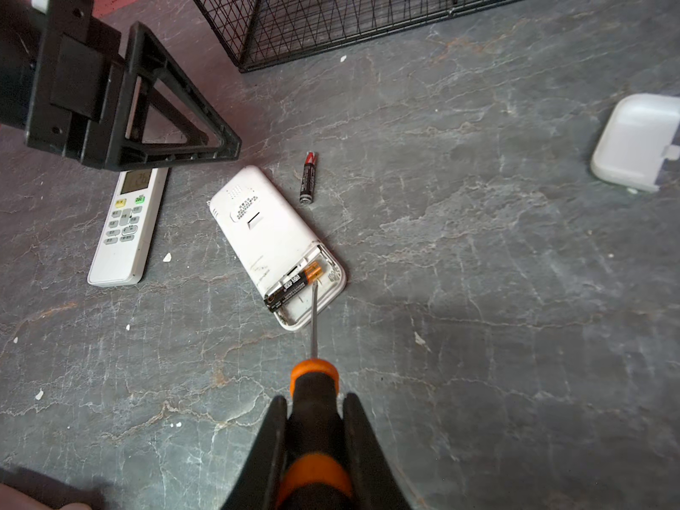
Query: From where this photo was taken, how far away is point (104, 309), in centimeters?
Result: 24.4
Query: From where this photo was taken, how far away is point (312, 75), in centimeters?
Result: 27.7
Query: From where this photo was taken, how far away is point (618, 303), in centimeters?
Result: 15.9
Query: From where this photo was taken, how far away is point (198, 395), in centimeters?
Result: 19.5
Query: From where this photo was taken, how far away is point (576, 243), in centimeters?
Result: 17.3
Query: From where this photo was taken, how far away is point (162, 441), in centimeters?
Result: 19.0
